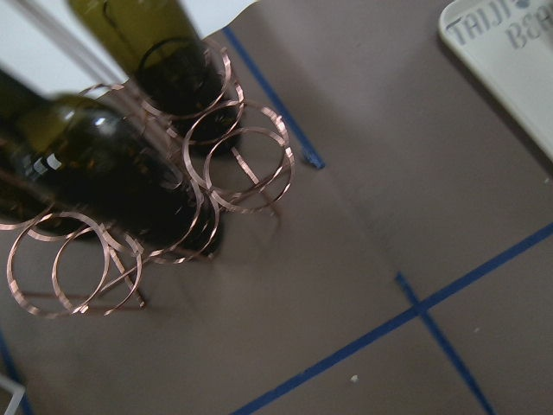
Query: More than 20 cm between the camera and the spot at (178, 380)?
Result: Yes
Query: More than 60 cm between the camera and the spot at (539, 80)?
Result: No
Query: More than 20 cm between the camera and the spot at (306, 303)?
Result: Yes
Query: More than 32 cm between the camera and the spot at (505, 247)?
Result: Yes
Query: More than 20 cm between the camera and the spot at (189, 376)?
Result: Yes
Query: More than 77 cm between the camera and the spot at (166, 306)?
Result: No
